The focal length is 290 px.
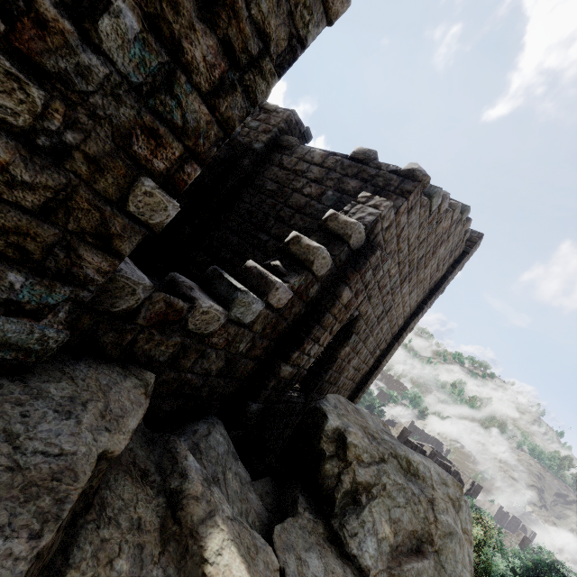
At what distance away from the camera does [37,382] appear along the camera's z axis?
7.35 feet

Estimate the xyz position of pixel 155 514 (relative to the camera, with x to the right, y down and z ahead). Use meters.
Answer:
(-1.13, 1.91, 2.44)

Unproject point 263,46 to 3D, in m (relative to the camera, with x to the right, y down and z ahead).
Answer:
(-0.19, -1.85, 2.20)

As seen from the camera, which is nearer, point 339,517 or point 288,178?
point 339,517

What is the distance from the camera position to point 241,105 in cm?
231

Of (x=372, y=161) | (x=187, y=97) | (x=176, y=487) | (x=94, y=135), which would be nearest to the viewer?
(x=94, y=135)

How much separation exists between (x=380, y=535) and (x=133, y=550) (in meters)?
4.89

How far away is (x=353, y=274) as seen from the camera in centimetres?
591

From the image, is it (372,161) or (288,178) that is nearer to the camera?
(372,161)

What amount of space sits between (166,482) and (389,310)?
9.65 metres

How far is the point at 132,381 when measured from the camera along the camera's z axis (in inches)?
120

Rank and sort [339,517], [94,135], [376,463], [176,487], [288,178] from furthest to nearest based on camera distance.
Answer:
[288,178], [376,463], [339,517], [176,487], [94,135]

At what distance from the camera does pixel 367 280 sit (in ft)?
21.3

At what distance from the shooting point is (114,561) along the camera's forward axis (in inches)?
76.8

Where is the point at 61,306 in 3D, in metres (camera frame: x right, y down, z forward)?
(-1.69, 0.14, 2.15)

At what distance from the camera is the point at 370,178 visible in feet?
23.2

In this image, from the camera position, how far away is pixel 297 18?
89.6 inches

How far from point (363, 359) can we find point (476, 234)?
880 centimetres

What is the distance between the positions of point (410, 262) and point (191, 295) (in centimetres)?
793

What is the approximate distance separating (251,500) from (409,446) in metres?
39.4

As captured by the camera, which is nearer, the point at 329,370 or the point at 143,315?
the point at 143,315

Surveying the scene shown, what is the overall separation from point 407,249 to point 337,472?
6104 millimetres

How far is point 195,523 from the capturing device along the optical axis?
8.16 ft
